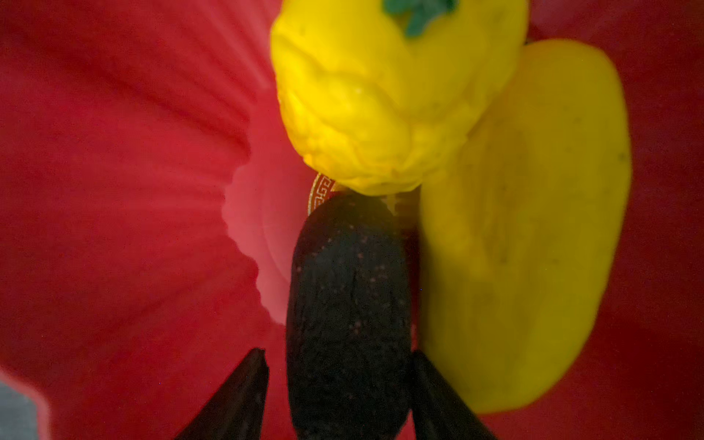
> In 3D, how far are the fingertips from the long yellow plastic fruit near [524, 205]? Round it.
Close to 8 centimetres.
